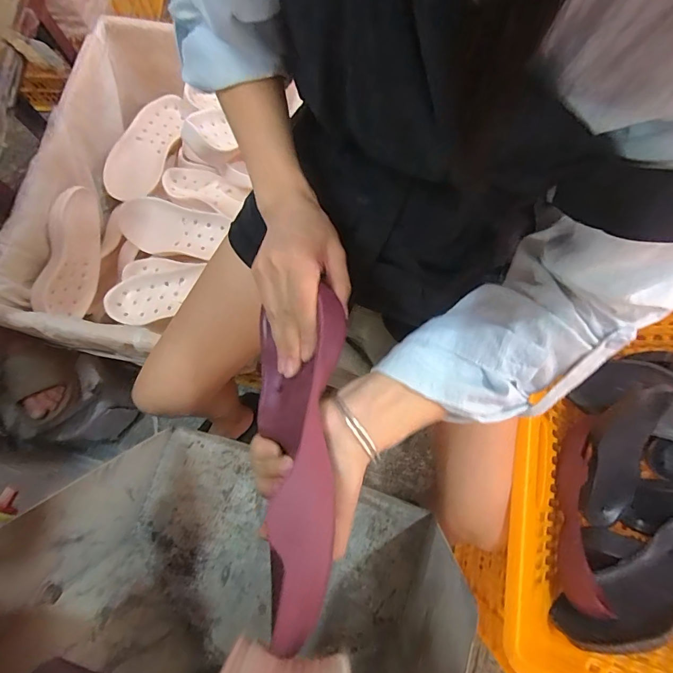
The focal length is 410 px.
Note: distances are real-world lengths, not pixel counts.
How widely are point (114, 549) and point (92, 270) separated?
53.2 centimetres

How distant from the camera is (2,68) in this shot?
71.7 cm

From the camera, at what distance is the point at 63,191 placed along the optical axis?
0.759m

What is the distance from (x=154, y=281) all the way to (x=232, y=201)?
229mm

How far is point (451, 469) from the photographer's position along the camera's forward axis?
55.1 cm

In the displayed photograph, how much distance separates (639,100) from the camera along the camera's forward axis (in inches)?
6.55

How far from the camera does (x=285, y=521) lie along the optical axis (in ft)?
0.779

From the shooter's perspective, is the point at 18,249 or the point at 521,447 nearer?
the point at 521,447

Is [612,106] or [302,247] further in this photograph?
[302,247]

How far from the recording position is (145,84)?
874 millimetres

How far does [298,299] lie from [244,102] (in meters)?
0.180

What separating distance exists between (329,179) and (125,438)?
2.871 ft

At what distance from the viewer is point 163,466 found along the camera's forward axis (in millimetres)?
584

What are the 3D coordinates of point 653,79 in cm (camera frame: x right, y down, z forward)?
(12.5, -10.1, 16.0)

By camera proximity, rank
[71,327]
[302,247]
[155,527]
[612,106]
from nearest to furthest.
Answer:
[612,106], [302,247], [155,527], [71,327]

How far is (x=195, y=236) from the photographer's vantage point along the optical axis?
803mm

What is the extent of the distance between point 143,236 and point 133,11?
2.627 feet

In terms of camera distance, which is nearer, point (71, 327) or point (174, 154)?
point (71, 327)

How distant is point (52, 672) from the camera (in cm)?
23.9

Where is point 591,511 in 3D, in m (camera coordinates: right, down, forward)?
(0.433, 0.297, 0.691)

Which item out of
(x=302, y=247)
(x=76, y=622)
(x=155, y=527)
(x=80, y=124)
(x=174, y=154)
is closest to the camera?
(x=302, y=247)

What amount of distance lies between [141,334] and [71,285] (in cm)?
23.4

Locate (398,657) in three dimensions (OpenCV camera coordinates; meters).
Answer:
(0.077, 0.398, 0.504)
